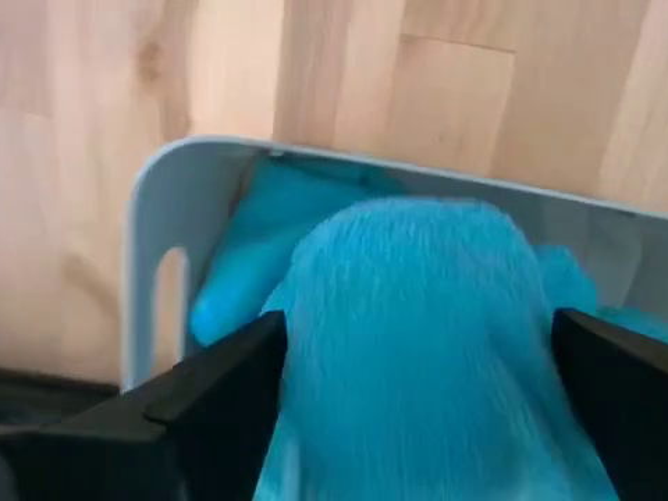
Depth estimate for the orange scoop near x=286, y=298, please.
not in view
Tell me which of the top teal towel near x=414, y=279 and the spot at pixel x=345, y=148 is more distant from the lens.
the spot at pixel x=345, y=148
